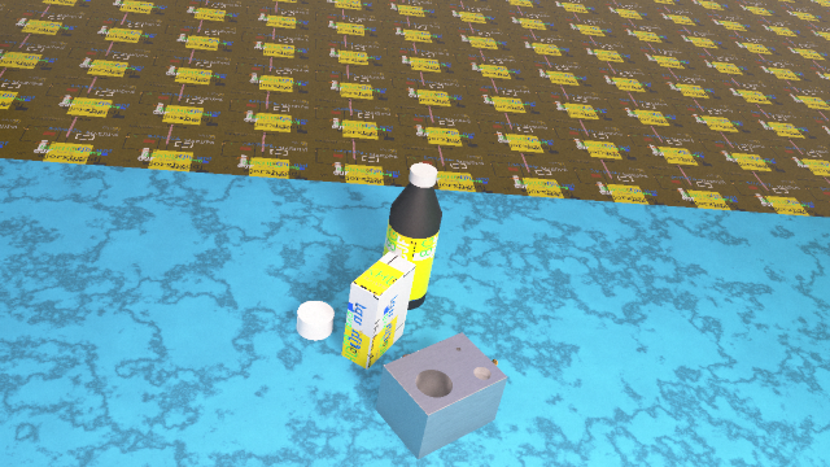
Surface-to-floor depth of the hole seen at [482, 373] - 10 millimeters
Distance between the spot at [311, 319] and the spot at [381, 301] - 108 millimeters
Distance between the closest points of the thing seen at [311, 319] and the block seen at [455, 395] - 114 millimeters
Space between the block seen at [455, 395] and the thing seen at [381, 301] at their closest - 50 millimeters
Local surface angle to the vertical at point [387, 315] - 0°
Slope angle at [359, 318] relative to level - 90°
